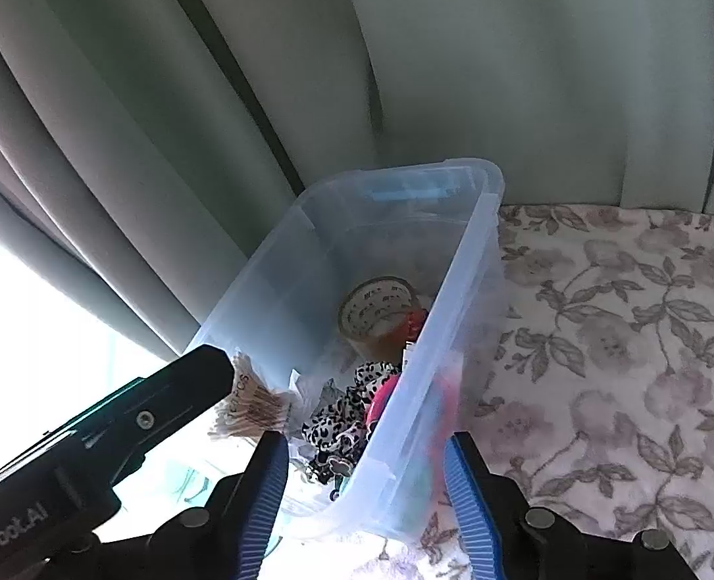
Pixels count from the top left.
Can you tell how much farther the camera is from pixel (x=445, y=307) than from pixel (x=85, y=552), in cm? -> 16.9 centimeters
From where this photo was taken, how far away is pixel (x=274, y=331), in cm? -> 37.7 centimeters
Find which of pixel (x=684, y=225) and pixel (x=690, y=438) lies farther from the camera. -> Pixel (x=684, y=225)
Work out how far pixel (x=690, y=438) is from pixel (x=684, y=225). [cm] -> 25.8 centimeters
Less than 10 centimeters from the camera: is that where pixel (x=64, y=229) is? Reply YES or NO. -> NO
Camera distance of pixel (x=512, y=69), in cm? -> 32.6 centimeters
